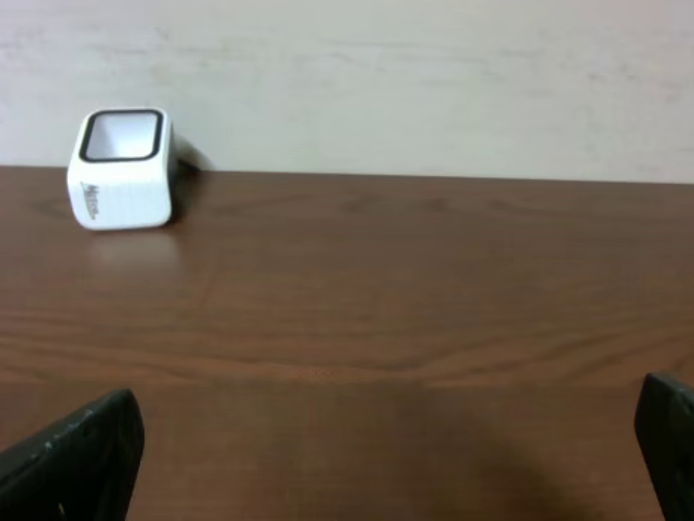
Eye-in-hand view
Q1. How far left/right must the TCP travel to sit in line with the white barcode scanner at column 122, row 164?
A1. Around 9.6 inches left.

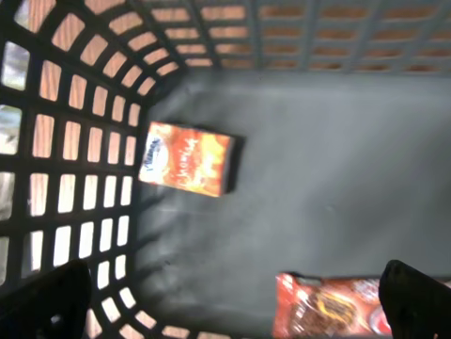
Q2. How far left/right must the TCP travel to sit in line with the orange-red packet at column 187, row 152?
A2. Around 1.5 inches left.

